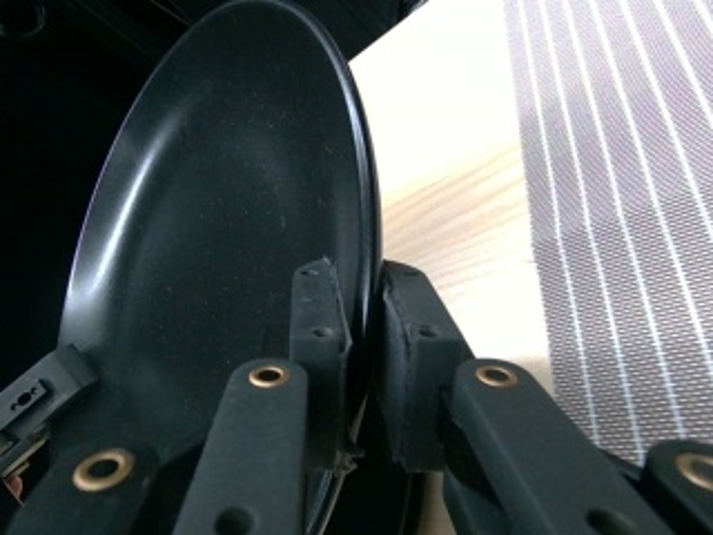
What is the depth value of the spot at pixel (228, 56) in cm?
19.7 centimetres
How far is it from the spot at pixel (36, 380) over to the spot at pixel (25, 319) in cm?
123.4 centimetres
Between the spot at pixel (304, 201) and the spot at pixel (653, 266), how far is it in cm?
13.7 centimetres
